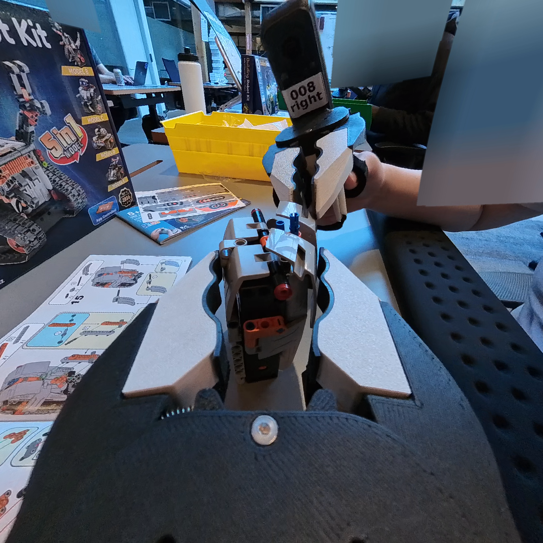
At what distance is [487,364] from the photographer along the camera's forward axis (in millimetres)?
175

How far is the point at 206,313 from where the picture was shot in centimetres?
8.6

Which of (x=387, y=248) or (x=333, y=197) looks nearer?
(x=333, y=197)

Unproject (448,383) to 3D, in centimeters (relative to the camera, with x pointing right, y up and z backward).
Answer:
(4.9, -3.1, -6.3)

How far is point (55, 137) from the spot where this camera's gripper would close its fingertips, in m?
0.30

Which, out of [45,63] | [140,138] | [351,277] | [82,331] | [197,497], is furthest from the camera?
[140,138]

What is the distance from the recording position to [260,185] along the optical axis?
498 mm

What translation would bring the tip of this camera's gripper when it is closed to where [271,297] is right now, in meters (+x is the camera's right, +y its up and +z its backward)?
(0.001, -0.027, 0.040)

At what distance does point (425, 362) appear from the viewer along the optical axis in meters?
0.07

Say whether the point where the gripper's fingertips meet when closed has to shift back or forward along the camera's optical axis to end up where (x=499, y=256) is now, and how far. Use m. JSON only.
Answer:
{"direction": "forward", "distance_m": 1.433}

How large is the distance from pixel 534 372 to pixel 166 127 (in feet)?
2.07

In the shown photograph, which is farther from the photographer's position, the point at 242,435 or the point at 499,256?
the point at 499,256

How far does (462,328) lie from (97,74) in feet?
1.64

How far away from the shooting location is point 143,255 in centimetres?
29.2

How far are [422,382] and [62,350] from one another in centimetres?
24.2

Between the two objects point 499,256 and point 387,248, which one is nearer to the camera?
point 387,248

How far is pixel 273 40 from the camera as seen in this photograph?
0.607 feet

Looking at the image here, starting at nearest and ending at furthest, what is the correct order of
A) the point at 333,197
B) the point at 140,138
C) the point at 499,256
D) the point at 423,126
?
the point at 333,197, the point at 423,126, the point at 499,256, the point at 140,138

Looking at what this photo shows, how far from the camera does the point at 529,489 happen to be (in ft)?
0.40

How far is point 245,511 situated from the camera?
0.130ft

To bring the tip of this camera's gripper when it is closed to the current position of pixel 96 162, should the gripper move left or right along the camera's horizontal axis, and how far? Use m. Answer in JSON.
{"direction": "left", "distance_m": 0.239}

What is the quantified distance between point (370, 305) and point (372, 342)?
1.9 cm

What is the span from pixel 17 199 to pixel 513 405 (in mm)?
463

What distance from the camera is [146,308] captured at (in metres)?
0.09

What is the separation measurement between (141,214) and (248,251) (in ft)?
1.06

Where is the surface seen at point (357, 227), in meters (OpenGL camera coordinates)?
(0.143, 0.073, -0.376)

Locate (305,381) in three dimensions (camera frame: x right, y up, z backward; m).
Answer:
(0.027, -0.086, -0.178)
